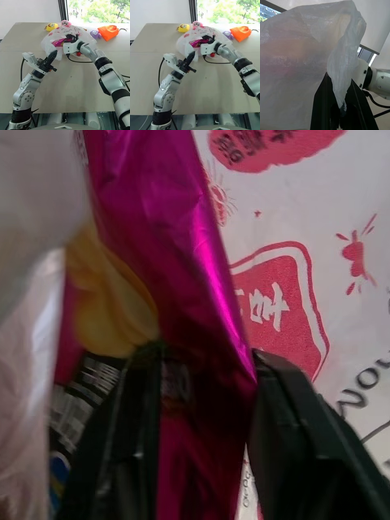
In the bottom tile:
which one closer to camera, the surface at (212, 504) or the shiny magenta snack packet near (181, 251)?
the shiny magenta snack packet near (181, 251)

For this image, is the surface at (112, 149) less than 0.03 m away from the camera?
no

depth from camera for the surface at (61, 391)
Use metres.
~0.133 m

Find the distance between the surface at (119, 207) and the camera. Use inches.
~3.2 in

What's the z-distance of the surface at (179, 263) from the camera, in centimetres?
~7.6 cm

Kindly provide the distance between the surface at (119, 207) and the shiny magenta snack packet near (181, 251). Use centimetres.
~2.1 cm

